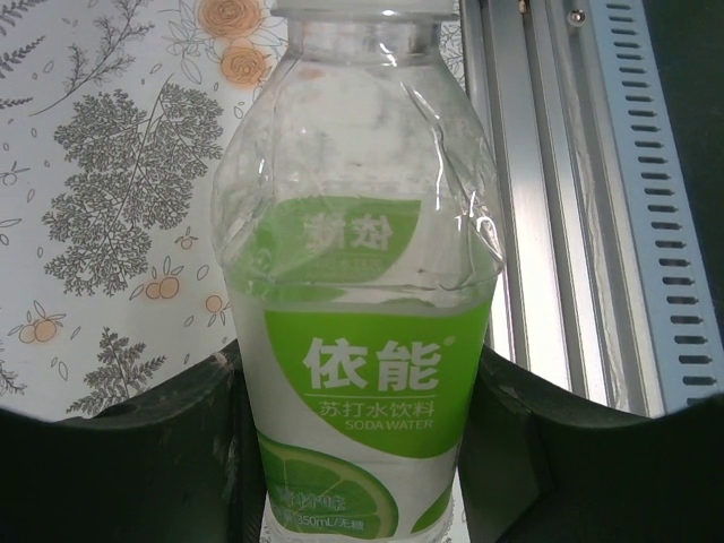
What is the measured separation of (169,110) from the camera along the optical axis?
25.2 cm

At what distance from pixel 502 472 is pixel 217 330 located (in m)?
0.168

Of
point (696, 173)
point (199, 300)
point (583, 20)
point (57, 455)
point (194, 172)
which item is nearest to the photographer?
point (57, 455)

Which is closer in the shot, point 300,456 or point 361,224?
point 361,224

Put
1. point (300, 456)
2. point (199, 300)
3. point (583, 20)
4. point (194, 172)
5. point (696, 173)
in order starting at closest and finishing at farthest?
point (300, 456), point (199, 300), point (194, 172), point (696, 173), point (583, 20)

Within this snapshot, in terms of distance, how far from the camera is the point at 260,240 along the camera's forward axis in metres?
0.078

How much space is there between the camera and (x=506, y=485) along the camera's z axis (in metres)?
0.078

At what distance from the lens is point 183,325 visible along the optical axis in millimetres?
217

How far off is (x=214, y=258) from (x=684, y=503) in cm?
21.7

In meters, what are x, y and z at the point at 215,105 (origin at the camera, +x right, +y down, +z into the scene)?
(-0.082, -0.096, 0.255)

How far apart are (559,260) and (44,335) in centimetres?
26.7

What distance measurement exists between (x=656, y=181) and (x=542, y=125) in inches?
3.00

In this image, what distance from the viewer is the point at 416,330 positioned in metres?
0.079

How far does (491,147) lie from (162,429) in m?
0.247

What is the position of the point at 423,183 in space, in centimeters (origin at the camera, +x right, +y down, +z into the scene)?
(1.1, -1.5, 7.7)

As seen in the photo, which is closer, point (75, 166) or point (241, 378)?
point (241, 378)

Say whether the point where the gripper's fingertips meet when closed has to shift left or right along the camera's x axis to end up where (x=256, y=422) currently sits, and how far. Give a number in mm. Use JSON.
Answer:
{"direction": "left", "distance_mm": 25}

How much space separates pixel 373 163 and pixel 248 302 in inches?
1.32

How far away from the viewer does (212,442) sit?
82mm

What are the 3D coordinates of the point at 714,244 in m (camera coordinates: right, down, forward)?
(0.208, -0.016, 0.256)

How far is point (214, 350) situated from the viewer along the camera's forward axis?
21.5 cm

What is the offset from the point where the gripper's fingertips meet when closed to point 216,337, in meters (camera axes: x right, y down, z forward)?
(-0.070, 0.013, 0.068)

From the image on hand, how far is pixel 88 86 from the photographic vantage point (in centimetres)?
25.2

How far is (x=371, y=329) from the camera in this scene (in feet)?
0.258

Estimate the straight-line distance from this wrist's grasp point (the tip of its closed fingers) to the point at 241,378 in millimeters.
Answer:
57

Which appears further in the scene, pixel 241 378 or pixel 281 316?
pixel 241 378

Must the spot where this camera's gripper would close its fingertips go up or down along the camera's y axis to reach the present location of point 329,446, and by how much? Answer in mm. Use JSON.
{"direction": "down", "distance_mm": 18}
